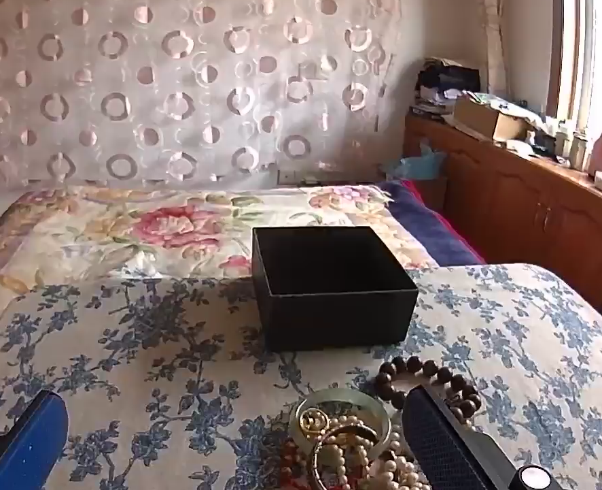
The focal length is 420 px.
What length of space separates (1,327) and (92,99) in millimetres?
1881

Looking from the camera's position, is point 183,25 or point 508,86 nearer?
point 183,25

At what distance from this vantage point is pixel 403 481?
22.6 cm

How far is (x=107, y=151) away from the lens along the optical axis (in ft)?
6.454

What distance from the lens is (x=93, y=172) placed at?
1.989m

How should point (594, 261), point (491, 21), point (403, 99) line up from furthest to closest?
1. point (403, 99)
2. point (491, 21)
3. point (594, 261)

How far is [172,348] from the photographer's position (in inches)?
13.10

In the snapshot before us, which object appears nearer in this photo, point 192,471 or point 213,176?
point 192,471

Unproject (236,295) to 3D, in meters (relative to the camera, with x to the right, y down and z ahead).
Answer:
(-0.064, 0.050, 0.412)

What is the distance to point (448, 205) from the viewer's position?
81.17 inches

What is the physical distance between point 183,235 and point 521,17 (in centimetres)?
208.1

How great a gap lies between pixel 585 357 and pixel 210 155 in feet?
6.694

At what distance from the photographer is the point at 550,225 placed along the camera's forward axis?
1429mm

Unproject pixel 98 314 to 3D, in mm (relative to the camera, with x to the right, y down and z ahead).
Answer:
(-193, 65, 362)

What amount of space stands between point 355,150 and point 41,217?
1.702 metres

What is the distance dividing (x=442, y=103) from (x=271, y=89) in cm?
93.7

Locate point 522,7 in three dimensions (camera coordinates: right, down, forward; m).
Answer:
(1.251, -1.287, 1.776)

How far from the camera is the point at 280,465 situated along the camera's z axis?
0.241 metres

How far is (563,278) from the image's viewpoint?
1.372m

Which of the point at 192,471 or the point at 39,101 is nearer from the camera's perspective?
the point at 192,471

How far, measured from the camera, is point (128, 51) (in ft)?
5.877

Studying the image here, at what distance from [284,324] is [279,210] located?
1.075 metres

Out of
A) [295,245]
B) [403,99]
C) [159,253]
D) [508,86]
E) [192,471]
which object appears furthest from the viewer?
[403,99]
